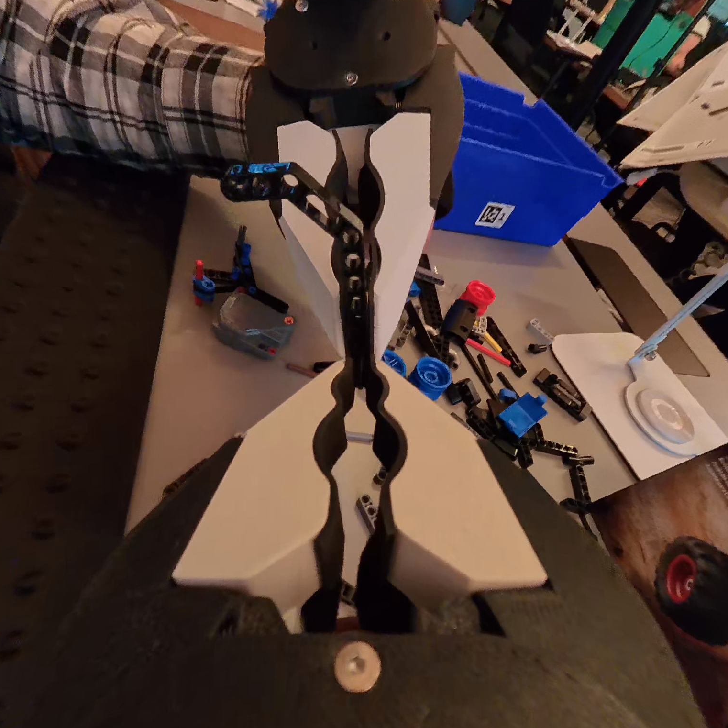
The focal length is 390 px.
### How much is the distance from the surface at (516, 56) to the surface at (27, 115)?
About 2.766 metres

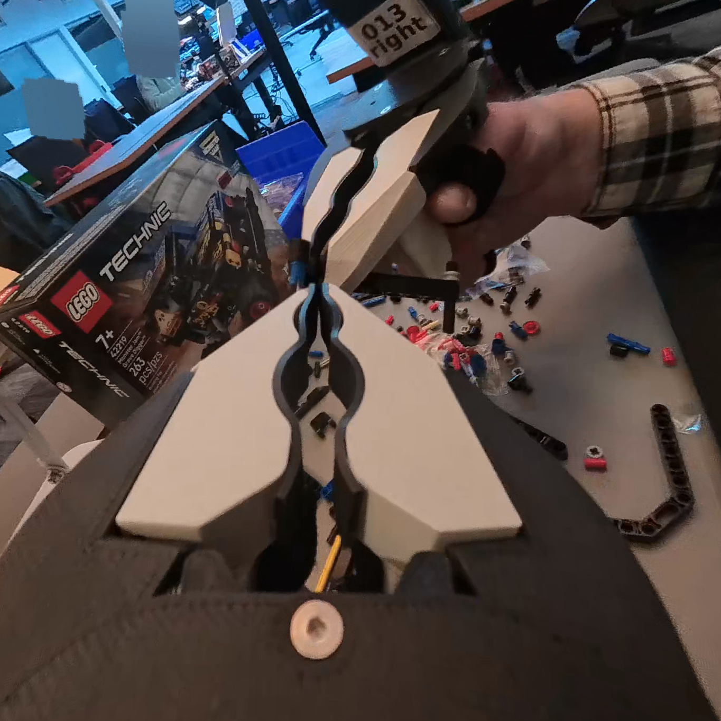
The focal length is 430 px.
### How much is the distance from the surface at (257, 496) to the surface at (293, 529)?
About 0.229 metres

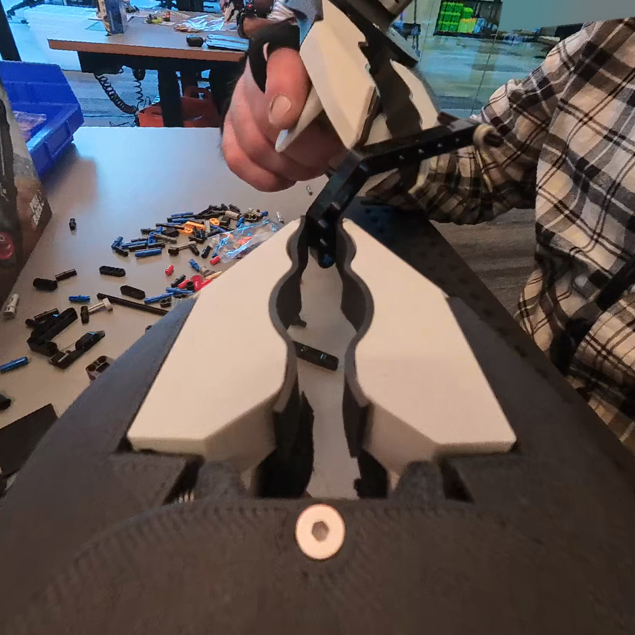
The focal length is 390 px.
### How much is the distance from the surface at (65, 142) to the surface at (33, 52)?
About 4.193 metres

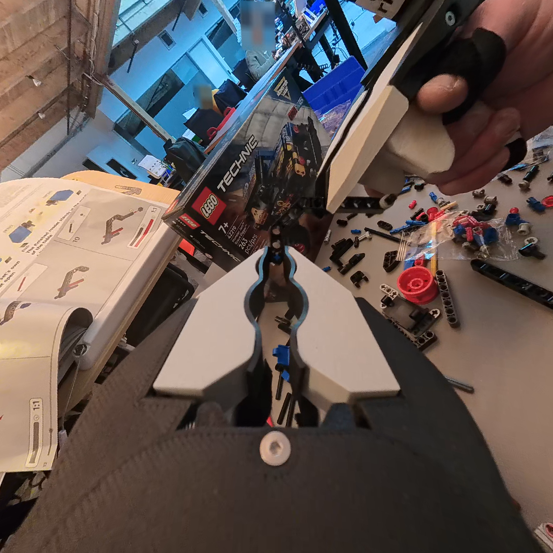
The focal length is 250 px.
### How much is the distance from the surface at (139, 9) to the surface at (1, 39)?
About 2.611 metres

